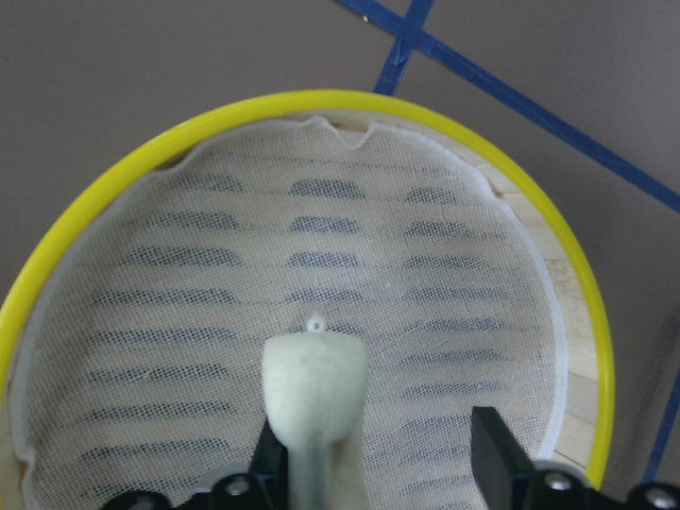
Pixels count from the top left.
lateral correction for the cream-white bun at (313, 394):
left
